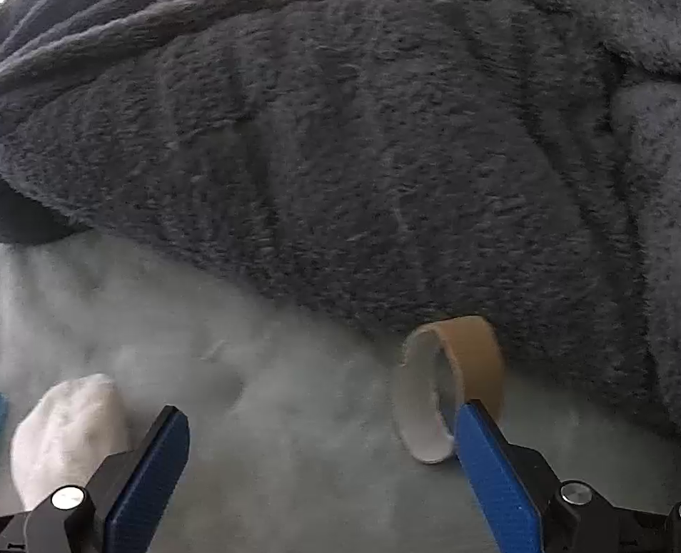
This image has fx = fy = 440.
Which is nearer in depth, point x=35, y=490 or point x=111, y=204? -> Point x=35, y=490
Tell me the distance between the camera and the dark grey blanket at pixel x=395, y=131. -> 16.6 centimetres
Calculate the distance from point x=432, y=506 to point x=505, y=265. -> 9.4 centimetres
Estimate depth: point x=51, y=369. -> 20.0 centimetres
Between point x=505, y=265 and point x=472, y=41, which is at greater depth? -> Point x=472, y=41
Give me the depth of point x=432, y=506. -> 14.6 centimetres
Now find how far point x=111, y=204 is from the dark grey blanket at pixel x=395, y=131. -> 14.1 centimetres
